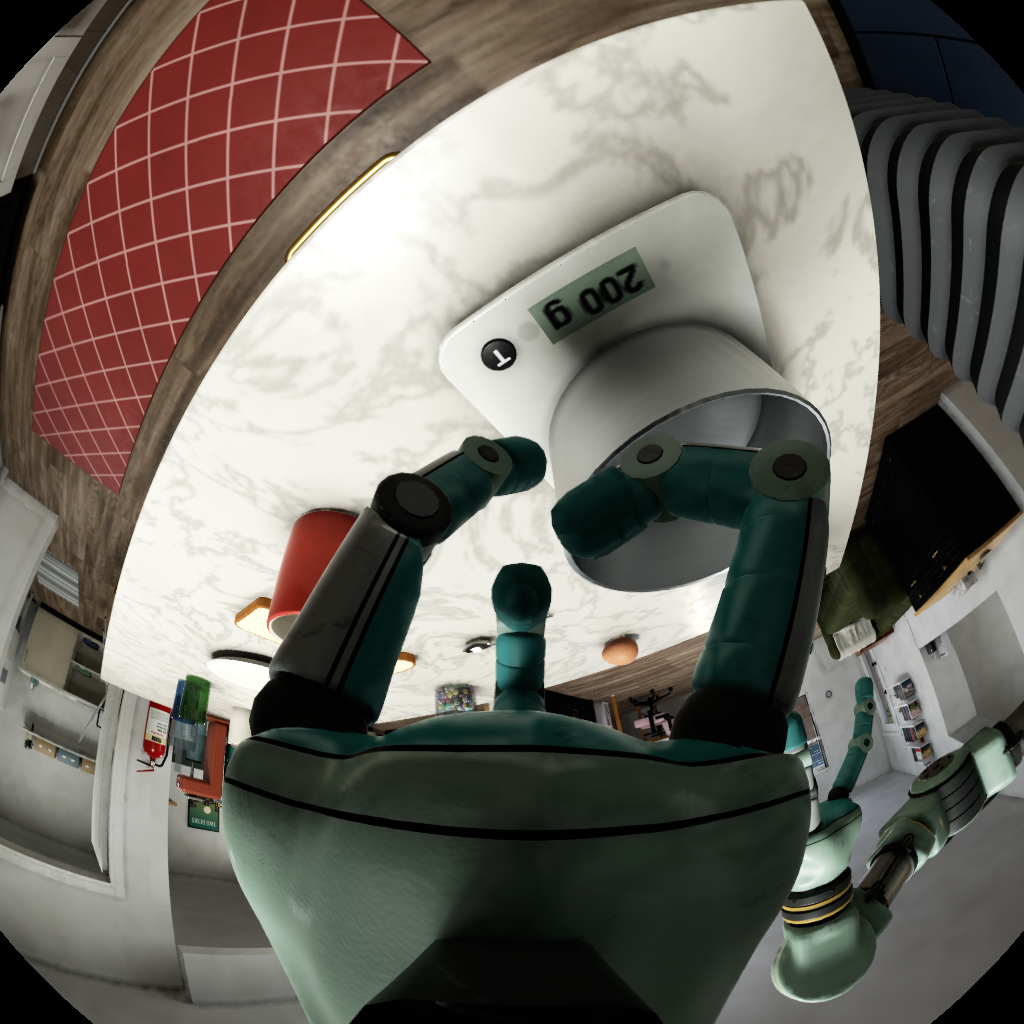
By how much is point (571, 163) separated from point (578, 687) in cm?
480.4

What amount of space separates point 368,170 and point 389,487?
263mm

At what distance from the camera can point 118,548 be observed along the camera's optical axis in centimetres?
161.6

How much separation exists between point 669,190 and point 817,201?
10.0 cm

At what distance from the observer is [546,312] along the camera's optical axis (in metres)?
0.172

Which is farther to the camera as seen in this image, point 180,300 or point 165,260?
point 180,300

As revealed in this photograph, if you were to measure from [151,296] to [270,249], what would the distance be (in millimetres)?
470

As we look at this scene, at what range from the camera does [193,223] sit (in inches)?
25.05

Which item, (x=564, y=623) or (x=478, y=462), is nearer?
(x=478, y=462)

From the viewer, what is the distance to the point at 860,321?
187mm

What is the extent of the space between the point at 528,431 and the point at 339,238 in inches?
5.85

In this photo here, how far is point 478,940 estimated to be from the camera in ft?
0.051

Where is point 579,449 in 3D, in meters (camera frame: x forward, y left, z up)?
(0.176, -0.030, 0.028)

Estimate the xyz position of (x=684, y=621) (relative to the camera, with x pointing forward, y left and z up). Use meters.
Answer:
(0.554, -0.263, -0.167)

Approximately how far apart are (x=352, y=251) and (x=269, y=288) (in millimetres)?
49

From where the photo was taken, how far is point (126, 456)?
3.811 feet

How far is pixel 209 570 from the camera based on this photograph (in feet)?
1.097

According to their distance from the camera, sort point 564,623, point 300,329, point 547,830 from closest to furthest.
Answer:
point 547,830 → point 300,329 → point 564,623

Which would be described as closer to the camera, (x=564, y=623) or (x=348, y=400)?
(x=348, y=400)

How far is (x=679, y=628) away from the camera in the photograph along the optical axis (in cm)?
57.5

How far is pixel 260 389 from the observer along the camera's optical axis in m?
0.199

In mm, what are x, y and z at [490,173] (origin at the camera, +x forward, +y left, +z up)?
(131, 9, 150)

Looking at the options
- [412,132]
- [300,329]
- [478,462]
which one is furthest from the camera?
[412,132]
